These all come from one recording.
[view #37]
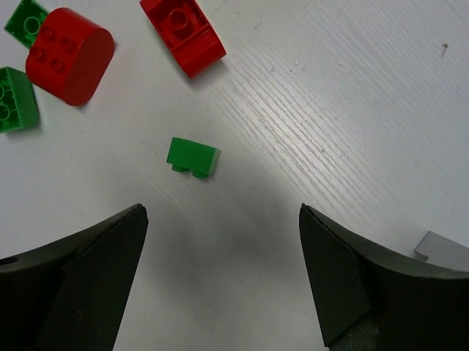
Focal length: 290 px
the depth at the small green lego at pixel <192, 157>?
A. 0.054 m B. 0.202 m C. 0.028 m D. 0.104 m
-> B.
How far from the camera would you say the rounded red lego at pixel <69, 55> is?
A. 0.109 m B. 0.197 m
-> B.
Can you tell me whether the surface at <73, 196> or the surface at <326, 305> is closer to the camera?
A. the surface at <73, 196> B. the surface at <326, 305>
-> B.
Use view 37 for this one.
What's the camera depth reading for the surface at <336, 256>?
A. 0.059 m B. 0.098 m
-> B.
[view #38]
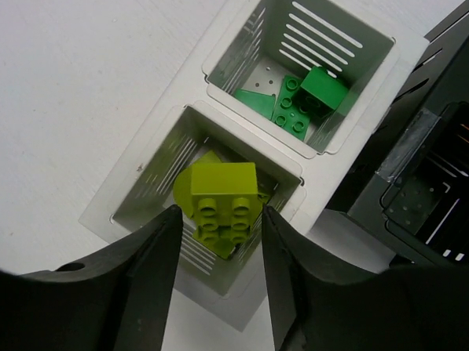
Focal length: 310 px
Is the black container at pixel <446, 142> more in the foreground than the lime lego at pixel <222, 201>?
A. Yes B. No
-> B.
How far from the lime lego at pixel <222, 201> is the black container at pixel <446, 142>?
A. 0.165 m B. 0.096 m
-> A.
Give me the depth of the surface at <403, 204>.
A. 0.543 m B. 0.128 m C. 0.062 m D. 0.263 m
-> D.
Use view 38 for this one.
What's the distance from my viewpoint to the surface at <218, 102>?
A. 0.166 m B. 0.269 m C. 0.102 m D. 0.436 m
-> A.
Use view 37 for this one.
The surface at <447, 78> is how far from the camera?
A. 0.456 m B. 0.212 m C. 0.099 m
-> B.
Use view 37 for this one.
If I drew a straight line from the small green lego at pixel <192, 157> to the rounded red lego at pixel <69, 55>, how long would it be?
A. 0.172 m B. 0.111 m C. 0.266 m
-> B.
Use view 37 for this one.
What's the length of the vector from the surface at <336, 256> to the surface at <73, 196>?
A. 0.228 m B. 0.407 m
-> A.
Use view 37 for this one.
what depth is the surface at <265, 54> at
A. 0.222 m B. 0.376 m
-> A.
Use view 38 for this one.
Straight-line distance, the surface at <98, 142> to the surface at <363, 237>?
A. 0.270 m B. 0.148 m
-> A.
